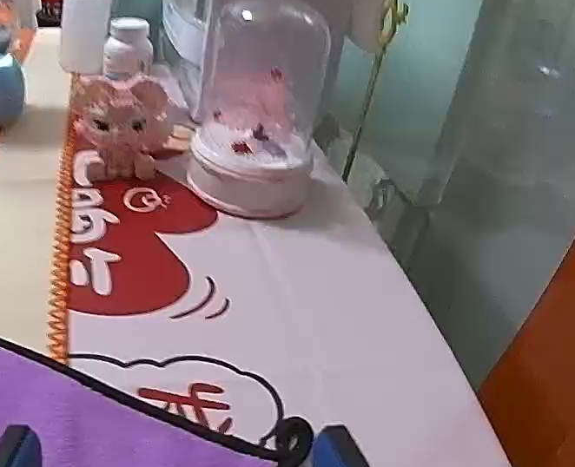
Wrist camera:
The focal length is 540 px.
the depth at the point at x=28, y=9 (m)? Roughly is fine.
1.78 m
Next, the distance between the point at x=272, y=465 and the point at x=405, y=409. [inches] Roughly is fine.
4 in
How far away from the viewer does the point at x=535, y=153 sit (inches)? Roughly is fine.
19 in
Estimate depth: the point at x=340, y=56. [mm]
521 mm
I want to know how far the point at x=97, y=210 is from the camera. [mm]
399 mm
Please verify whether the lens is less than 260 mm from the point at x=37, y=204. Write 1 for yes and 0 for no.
0
